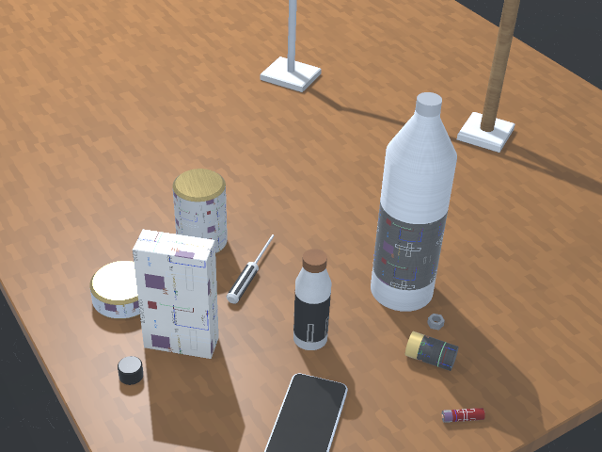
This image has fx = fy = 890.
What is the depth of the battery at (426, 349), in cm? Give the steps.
True size ≈ 6.2 cm
Edge pixels: (407, 343), (454, 358)
Size in the image = √((454 - 407)² + (358 - 343)²) = 49 px
Distance = focal length · true size / size in the image = 890 · 6.2 / 49 = 112.6 cm
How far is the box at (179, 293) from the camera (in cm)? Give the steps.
True size ≈ 9.5 cm
Edge pixels: (138, 295), (216, 292)
Size in the image = √((216 - 138)² + (295 - 292)²) = 78 px
Distance = focal length · true size / size in the image = 890 · 9.5 / 78 = 108.4 cm
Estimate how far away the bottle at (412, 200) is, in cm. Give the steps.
True size ≈ 8.4 cm
Edge pixels: (381, 197), (447, 205)
Size in the image = √((447 - 381)² + (205 - 197)²) = 66 px
Distance = focal length · true size / size in the image = 890 · 8.4 / 66 = 113.3 cm
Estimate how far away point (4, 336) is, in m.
2.052
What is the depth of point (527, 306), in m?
1.227
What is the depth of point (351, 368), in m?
1.130
